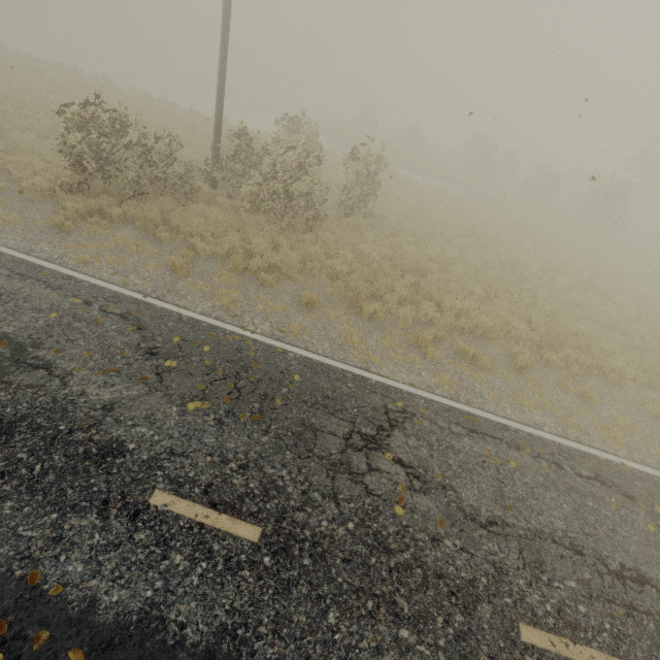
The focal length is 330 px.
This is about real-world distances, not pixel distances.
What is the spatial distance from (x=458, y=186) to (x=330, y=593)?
28.0m

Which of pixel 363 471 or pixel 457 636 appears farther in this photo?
pixel 363 471

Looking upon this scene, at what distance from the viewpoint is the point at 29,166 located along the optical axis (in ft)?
35.4

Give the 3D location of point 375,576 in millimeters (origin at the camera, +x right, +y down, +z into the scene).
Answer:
(587, 3160, 4223)

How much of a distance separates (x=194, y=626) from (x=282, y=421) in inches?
108

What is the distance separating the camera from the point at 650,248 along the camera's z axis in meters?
22.6

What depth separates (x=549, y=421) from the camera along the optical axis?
7.55m

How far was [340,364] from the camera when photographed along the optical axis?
7.21 meters

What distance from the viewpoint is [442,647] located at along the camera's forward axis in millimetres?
3850

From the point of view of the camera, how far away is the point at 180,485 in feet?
14.8

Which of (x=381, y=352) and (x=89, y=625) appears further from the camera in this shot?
(x=381, y=352)

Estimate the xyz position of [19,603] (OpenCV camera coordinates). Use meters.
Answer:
(-3.16, 2.78, 3.36)

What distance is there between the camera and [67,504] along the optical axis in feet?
13.3

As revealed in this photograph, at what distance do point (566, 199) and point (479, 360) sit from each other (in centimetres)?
2967

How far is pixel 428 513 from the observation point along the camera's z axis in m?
5.03

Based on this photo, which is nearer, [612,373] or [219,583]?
[219,583]

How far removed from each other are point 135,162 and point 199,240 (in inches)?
165

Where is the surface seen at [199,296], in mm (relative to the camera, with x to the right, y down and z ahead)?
(-3209, -824, 8117)

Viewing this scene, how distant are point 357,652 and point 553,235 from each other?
73.9ft

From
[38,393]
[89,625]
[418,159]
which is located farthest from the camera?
[418,159]

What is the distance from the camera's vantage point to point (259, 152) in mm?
12352

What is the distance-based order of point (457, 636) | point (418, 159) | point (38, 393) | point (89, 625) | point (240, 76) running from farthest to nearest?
point (240, 76)
point (418, 159)
point (38, 393)
point (457, 636)
point (89, 625)
